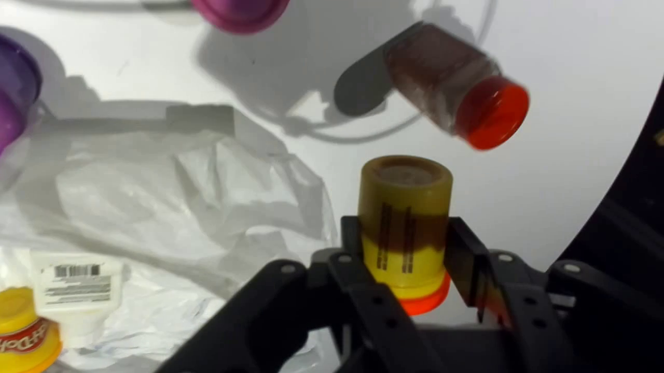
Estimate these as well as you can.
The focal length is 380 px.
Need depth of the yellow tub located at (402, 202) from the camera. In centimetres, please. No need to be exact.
14 centimetres
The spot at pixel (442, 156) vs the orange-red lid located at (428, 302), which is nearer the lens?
the orange-red lid located at (428, 302)
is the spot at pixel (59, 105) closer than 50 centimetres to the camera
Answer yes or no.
yes
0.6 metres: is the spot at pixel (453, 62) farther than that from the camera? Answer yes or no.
no
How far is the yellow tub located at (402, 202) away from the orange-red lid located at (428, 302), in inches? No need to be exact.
2 inches
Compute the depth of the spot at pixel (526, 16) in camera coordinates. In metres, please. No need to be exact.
0.33 metres
